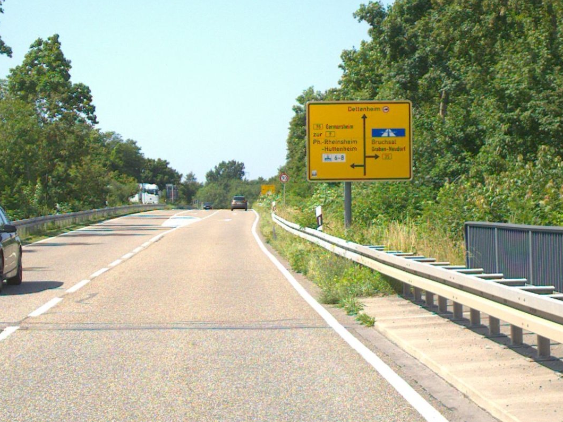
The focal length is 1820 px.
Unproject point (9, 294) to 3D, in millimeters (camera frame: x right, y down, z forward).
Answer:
(-4069, 1236, 27129)

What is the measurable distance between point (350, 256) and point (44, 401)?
770 inches

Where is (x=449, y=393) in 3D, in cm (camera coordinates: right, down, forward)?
(126, 136, 1368)

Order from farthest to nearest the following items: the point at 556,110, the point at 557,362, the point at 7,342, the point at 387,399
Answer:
the point at 556,110
the point at 7,342
the point at 557,362
the point at 387,399

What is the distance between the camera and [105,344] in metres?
18.2

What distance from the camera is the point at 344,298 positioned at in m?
26.1

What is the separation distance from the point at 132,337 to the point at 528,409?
7.68m

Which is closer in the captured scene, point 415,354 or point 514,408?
point 514,408

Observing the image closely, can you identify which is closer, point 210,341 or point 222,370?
point 222,370

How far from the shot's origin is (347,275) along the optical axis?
2920 centimetres

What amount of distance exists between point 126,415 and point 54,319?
986cm

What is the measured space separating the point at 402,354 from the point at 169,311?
6906mm

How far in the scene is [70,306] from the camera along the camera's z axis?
24.6 m

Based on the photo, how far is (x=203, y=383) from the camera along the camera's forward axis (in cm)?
1430

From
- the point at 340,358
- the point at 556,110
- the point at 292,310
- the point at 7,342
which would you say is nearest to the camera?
the point at 340,358

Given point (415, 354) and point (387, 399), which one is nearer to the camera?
point (387, 399)

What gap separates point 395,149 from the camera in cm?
5724

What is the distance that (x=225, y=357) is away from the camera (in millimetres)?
16661

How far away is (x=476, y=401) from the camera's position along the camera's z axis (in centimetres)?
1311

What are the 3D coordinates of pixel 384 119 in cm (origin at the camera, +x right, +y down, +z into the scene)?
(323, -285, 5725)

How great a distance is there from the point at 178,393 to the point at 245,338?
542 centimetres

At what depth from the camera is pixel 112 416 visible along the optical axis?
12151 millimetres

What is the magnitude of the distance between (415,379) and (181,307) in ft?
32.7
